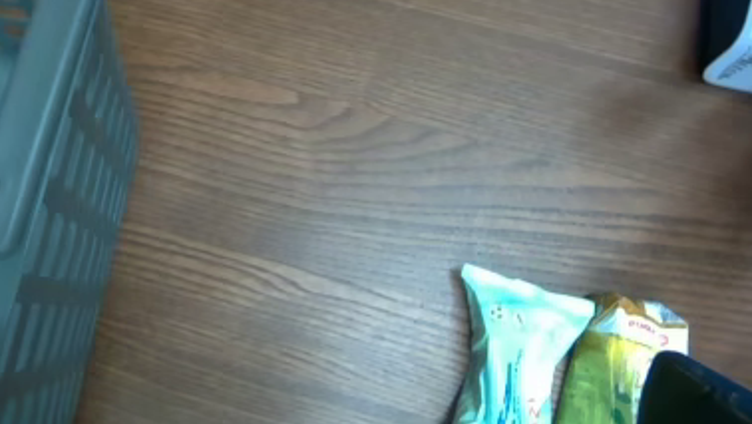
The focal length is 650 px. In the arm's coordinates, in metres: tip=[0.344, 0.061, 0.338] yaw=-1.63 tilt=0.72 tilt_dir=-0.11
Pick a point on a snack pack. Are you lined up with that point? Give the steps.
Snack pack: pixel (532, 319)
Going straight down, the gripper lands at: (265, 347)
Gap right in the picture ≈ 0.171 m
Gap up in the picture ≈ 0.018 m
Picture right, in the arm's axes = (cos(yaw), sin(yaw)) = (cos(-1.63), sin(-1.63)) = (-0.059, -0.998)
Picture up, in the arm's axes = (-sin(yaw), cos(yaw)) = (0.998, -0.059)
Move = gap right × picture right + gap up × picture up = 0.171 × (-0.059, -0.998) + 0.018 × (0.998, -0.059) = (0.008, -0.172) m
Goal = tip + move = (0.344, 0.061) + (0.008, -0.172) = (0.352, -0.111) m
Length of the move = √(0.008² + (-0.172)²) = 0.172 m
Lined up (within 0.02 m)? 0.172 ≥ 0.02, so no
